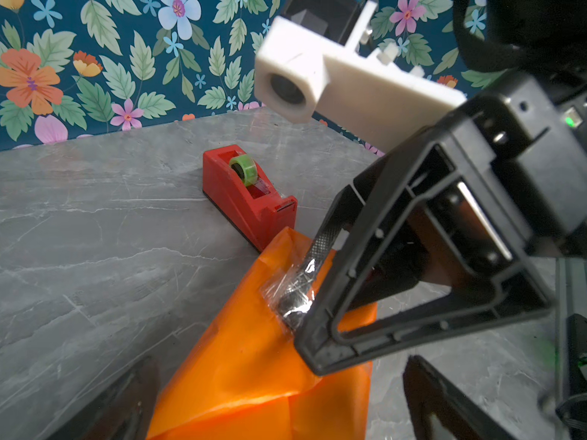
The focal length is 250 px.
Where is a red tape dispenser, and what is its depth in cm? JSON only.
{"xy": [245, 194], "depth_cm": 32.3}
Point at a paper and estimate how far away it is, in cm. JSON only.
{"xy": [250, 369], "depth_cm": 11.3}
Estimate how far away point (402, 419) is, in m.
0.230
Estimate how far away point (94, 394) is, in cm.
20.0
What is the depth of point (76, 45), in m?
0.389
